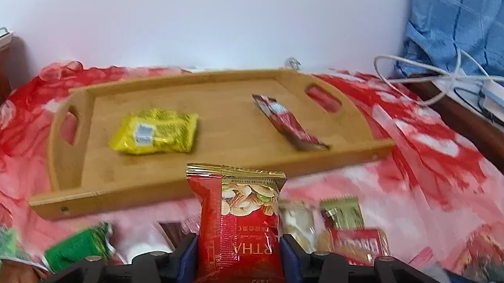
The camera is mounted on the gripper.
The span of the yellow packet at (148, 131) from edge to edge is 8.6 centimetres.
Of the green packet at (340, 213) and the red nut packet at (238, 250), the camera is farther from the green packet.
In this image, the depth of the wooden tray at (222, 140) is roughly 32.1 centimetres.
